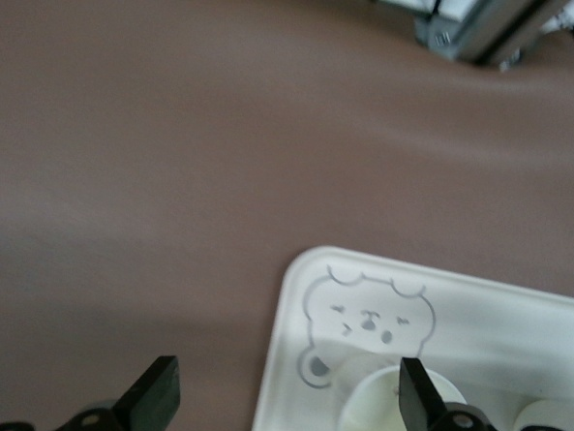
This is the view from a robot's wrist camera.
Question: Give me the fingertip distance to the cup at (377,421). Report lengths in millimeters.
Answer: About 70 mm.

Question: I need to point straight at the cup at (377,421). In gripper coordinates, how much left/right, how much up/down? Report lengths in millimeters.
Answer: Right by 45 mm / down by 41 mm.

